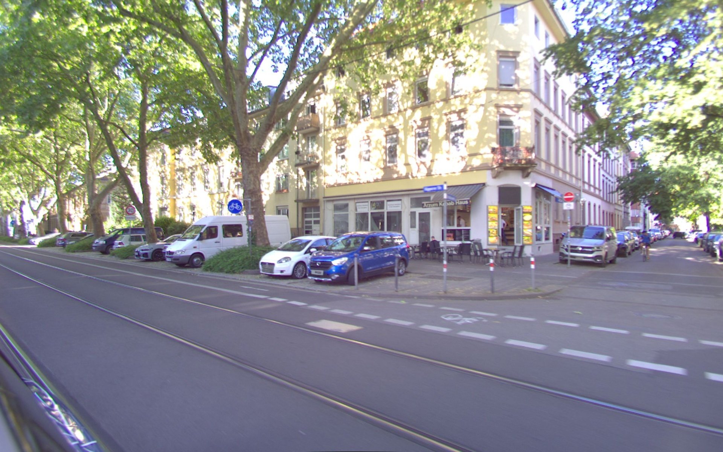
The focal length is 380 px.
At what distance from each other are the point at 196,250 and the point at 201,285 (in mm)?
5423

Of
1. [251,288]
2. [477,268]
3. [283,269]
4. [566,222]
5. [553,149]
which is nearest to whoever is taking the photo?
[251,288]

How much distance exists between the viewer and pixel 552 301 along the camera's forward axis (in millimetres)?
9892

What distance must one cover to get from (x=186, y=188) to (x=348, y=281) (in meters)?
39.3

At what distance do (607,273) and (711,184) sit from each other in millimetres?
31908

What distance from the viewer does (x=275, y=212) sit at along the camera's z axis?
3381 cm

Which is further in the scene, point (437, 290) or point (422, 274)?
point (422, 274)

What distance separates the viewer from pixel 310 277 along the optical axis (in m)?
12.1

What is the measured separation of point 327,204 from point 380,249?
55.2 feet

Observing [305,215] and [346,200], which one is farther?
[305,215]

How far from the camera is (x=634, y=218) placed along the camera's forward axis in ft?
218

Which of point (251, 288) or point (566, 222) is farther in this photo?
point (566, 222)

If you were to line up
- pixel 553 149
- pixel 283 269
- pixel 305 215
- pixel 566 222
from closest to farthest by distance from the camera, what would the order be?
pixel 283 269, pixel 553 149, pixel 566 222, pixel 305 215

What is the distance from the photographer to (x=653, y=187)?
38.0 metres

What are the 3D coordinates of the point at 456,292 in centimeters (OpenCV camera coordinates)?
(283, 183, 1050)

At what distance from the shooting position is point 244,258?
50.4 feet

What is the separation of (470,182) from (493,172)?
4.49 feet

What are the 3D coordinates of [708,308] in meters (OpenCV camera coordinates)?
(7.83, 1.80, 8.34)

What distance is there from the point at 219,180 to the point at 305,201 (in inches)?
567

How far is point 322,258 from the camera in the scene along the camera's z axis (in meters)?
12.1

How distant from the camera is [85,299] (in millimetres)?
9129

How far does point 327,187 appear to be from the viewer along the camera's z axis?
29.5m

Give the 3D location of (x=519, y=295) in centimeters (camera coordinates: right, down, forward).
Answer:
(443, 186, 1014)
